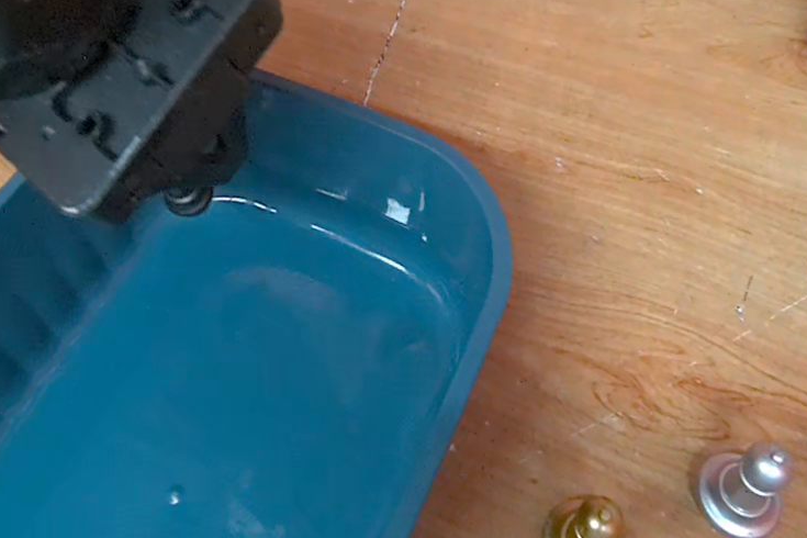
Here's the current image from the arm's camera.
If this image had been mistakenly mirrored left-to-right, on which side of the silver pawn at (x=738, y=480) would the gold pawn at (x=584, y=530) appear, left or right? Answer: right
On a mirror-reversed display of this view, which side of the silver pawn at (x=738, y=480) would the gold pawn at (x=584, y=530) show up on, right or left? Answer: right
